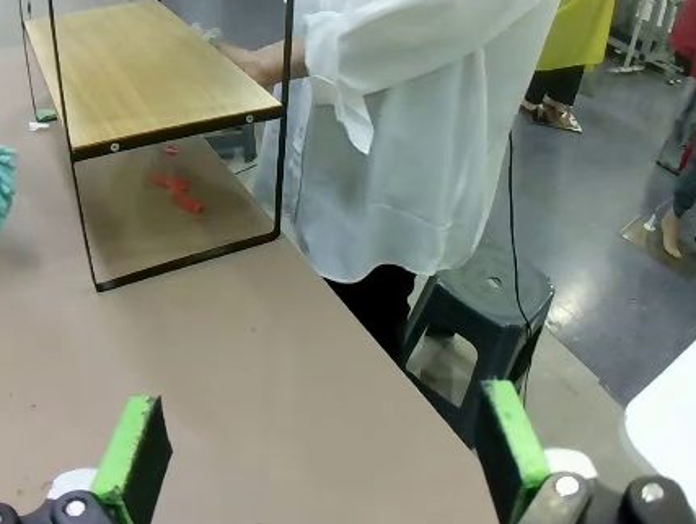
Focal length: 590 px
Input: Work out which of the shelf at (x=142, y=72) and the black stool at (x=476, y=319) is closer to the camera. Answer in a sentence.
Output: Of the shelf at (x=142, y=72) and the black stool at (x=476, y=319), the one in front from the camera's view is the shelf.
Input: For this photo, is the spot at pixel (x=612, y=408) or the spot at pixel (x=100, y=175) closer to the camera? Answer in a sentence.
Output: The spot at pixel (x=612, y=408) and the spot at pixel (x=100, y=175) differ in depth, and the closer of them is the spot at pixel (x=100, y=175).
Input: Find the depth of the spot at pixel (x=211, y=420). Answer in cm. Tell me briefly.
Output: The depth of the spot at pixel (x=211, y=420) is 45.9 cm.
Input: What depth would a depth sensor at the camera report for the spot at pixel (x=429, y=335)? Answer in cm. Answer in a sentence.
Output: The camera is separated from the spot at pixel (x=429, y=335) by 165.4 cm.
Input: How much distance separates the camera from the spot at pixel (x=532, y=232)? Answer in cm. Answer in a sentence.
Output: The estimated depth of the spot at pixel (x=532, y=232) from the camera is 221.3 cm.
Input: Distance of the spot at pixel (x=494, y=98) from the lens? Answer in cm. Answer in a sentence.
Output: The distance between the lens and the spot at pixel (x=494, y=98) is 64.7 cm.
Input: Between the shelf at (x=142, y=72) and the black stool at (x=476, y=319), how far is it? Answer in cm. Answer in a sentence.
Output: The distance separating the black stool at (x=476, y=319) and the shelf at (x=142, y=72) is roughly 91.5 cm.
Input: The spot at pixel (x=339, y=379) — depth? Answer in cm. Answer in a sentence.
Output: The camera depth at the spot at pixel (x=339, y=379) is 51.1 cm.
